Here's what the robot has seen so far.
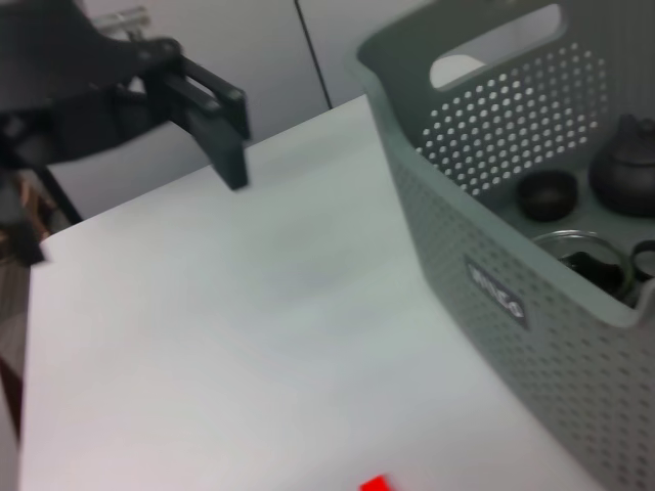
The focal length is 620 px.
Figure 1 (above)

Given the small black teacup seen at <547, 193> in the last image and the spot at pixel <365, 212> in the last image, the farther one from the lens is the spot at pixel <365, 212> in the last image.
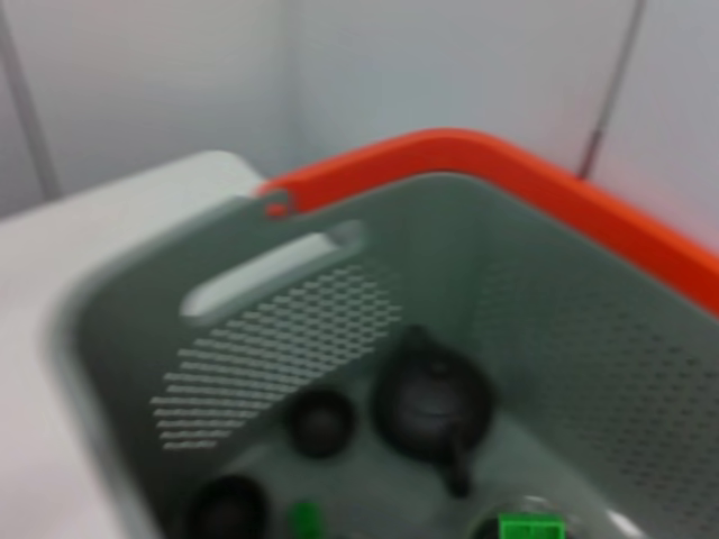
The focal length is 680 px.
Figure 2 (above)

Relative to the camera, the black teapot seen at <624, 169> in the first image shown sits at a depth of 46.3 cm.
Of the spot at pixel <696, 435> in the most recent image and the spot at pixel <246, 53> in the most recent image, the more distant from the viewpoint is the spot at pixel <246, 53> in the most recent image.
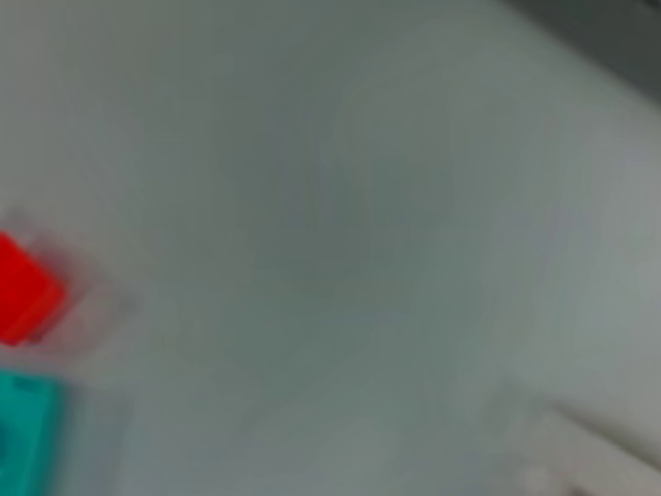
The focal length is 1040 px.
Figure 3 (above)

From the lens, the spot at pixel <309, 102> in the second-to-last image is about 65.1 cm away.
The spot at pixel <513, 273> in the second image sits 39.7 cm from the camera.
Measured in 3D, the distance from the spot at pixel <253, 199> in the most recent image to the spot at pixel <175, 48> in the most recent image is 3.5 cm.
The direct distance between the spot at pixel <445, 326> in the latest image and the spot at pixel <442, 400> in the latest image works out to 1.4 cm.
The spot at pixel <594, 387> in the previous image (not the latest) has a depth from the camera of 38.8 cm.
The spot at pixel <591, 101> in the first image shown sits 49.6 cm from the camera.
